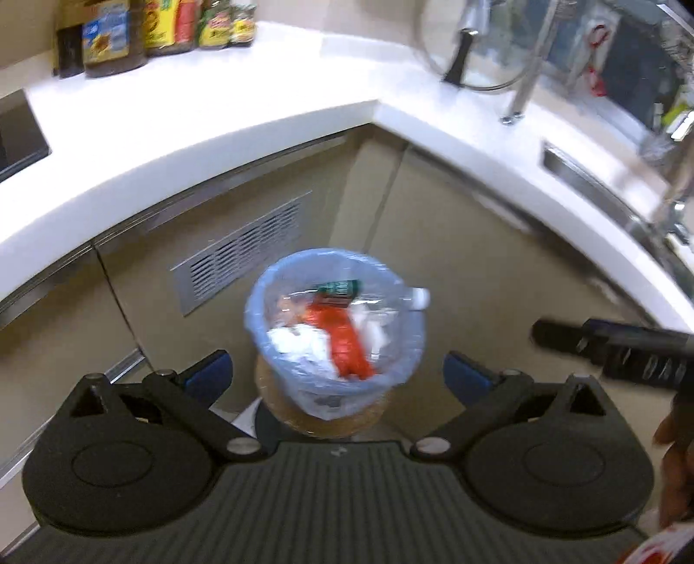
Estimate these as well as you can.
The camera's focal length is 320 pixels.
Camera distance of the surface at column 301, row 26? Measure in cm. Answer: 49.5cm
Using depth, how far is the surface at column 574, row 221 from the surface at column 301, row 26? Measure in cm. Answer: 58.7cm
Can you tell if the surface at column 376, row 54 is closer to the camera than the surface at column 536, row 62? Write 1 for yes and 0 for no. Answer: 0
